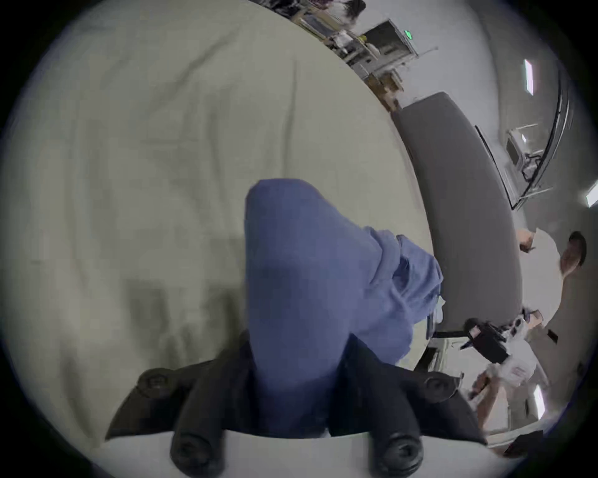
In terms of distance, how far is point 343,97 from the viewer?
385mm

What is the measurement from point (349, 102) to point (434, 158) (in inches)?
28.95

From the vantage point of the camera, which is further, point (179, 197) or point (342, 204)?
point (342, 204)

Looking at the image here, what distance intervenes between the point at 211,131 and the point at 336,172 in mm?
182

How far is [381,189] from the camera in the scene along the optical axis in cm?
37.0

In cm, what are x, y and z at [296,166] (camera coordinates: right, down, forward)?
(-0.4, -8.4, 19.3)

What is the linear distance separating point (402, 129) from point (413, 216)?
0.817 m

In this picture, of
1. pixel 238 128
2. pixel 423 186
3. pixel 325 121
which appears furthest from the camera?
pixel 423 186

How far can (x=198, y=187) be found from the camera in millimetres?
119

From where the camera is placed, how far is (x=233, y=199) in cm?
13.7

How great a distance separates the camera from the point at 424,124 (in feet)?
2.625

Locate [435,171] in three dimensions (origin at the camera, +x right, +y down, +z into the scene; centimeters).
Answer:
(77.0, -38.8, 75.9)

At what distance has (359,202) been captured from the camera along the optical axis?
0.280 meters

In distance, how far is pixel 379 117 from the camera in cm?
65.1

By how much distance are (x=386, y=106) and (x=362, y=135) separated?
5.276 meters

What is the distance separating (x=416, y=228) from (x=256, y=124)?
2.038 feet

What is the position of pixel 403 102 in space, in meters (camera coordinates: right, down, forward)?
(3.908, -5.150, 4.551)

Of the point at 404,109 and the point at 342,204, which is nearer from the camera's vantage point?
the point at 342,204

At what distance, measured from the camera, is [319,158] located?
8.98 inches

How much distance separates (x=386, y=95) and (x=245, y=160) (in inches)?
218.38

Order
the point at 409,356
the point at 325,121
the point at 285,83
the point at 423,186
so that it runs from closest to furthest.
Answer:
the point at 285,83
the point at 325,121
the point at 409,356
the point at 423,186

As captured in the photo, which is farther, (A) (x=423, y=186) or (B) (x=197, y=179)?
(A) (x=423, y=186)

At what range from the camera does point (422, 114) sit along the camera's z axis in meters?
0.798
